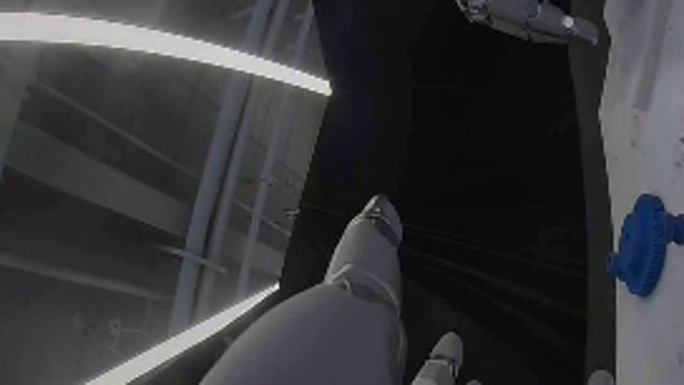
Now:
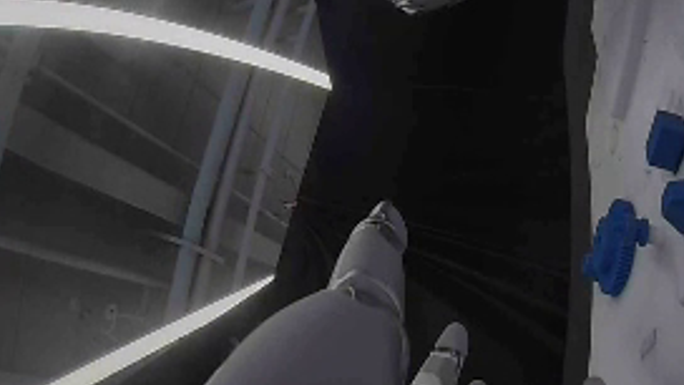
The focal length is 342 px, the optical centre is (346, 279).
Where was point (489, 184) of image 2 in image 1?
[494, 185]
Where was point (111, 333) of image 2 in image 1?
[115, 347]
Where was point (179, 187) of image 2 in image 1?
[181, 199]
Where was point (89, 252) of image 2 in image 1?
[91, 267]
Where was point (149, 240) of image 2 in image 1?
[151, 253]
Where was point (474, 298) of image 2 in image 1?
[482, 300]
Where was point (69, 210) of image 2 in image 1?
[70, 225]
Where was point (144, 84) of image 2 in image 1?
[143, 96]
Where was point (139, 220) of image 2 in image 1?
[141, 233]
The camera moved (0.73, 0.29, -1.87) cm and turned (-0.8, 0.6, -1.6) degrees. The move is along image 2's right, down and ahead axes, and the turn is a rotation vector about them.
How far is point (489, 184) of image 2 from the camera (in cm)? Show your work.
Same point in image 1: (494, 185)
Lens distortion: too large to triangulate
Estimated depth ≈ 118.2 cm
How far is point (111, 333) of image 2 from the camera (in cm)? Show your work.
Same point in image 1: (115, 347)
Lens distortion: too large to triangulate
Estimated depth ≈ 210.0 cm
